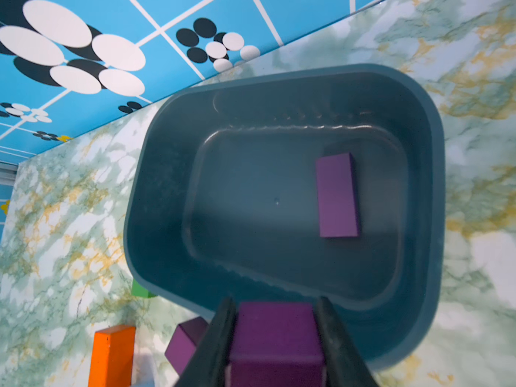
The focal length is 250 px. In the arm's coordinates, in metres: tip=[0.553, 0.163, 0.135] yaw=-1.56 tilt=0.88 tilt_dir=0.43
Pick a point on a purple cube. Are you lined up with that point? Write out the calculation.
Purple cube: at (276, 359)
Spot straight below the gripper: (268, 311)
Error right in the image ≈ 0.014 m
Error up in the image ≈ -0.007 m
Image right, in the arm's axes = (cos(yaw), sin(yaw)) = (cos(-1.56), sin(-1.56)) = (0.011, -1.000)
Image up, in the arm's axes = (-sin(yaw), cos(yaw)) = (1.000, 0.011)
Move = error right × image right + error up × image up = 0.014 × (0.011, -1.000) + (-0.007) × (1.000, 0.011) = (-0.007, -0.014) m
Target = tip + move = (0.553, 0.163) + (-0.007, -0.014) = (0.546, 0.149) m
Distance to move = √((-0.007)² + (-0.014)²) = 0.016 m
Lined up (within 0.02 m)? 0.016 < 0.02, so yes
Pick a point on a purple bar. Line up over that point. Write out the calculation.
Purple bar: at (336, 198)
Spot straight below the gripper: (268, 311)
Error right in the image ≈ 0.011 m
Error up in the image ≈ 0.059 m
Image right, in the arm's axes = (cos(yaw), sin(yaw)) = (cos(-1.56), sin(-1.56)) = (0.011, -1.000)
Image up, in the arm's axes = (-sin(yaw), cos(yaw)) = (1.000, 0.011)
Move = error right × image right + error up × image up = 0.011 × (0.011, -1.000) + 0.059 × (1.000, 0.011) = (0.059, -0.010) m
Target = tip + move = (0.553, 0.163) + (0.059, -0.010) = (0.612, 0.153) m
Distance to move = √(0.059² + (-0.010)²) = 0.060 m
Lined up before the move (within 0.02 m)? 0.060 ≥ 0.02, so no
